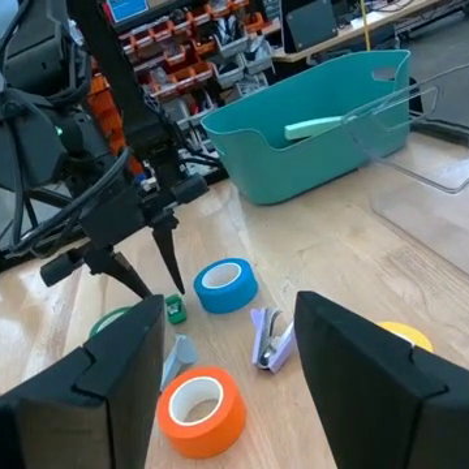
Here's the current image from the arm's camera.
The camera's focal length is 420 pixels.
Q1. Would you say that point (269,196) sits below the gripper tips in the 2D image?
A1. No.

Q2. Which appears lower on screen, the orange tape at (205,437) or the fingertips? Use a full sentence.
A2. In the photo, the orange tape at (205,437) appears lower than the fingertips.

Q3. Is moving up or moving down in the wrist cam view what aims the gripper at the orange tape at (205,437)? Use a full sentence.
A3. In the camera picture, the vertical way to aim at the orange tape at (205,437) is down.

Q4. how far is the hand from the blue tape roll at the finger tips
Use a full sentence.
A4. The blue tape roll lies roughly 311 millimeters from the fingertips.

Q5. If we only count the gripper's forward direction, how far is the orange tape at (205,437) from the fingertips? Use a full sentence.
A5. Ignoring sideways offset, the orange tape at (205,437) is ahead of the fingertips along the gripper's axis by 121 millimeters.

